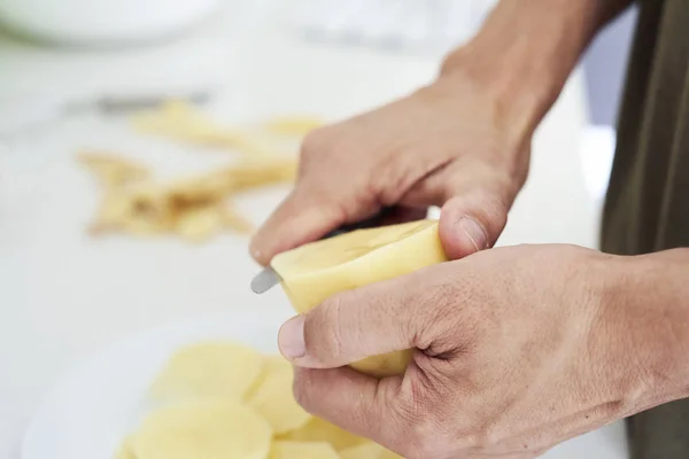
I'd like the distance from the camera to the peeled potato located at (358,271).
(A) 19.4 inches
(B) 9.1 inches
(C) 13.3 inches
A
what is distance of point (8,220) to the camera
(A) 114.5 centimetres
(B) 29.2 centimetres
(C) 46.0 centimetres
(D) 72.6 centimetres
D
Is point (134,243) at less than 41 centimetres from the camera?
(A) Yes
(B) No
B
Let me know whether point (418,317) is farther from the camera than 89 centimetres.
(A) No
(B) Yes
A
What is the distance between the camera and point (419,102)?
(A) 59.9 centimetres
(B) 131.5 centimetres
A
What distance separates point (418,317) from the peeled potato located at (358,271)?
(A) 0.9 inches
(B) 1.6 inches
B
